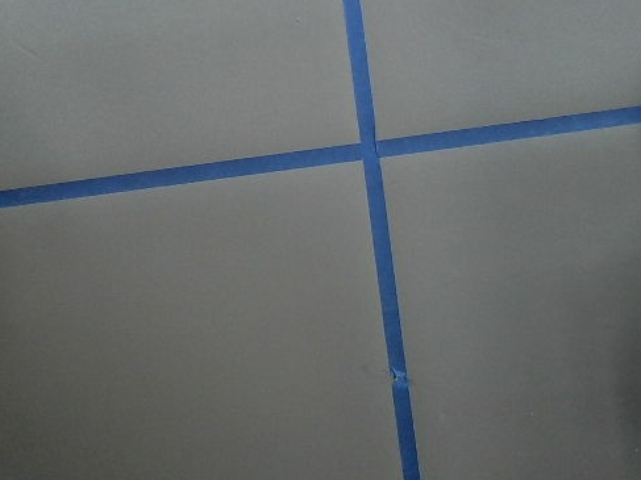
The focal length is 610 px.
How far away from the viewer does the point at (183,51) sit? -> I'd say 0.349 m.
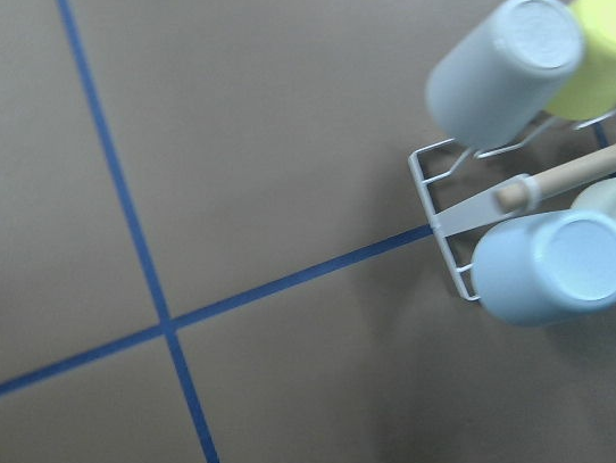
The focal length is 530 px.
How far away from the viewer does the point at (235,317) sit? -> I'd say 0.437 m.
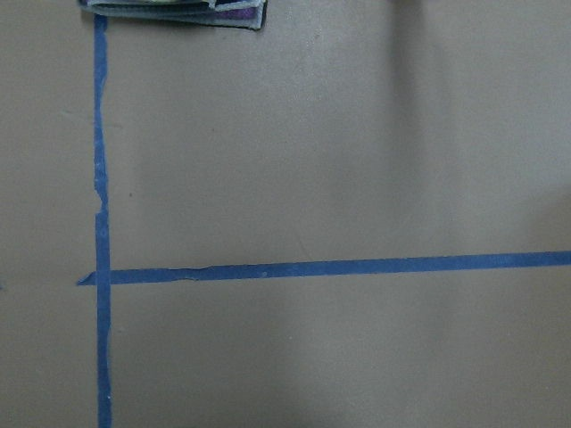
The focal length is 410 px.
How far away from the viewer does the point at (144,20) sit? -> I'd say 0.299 m.
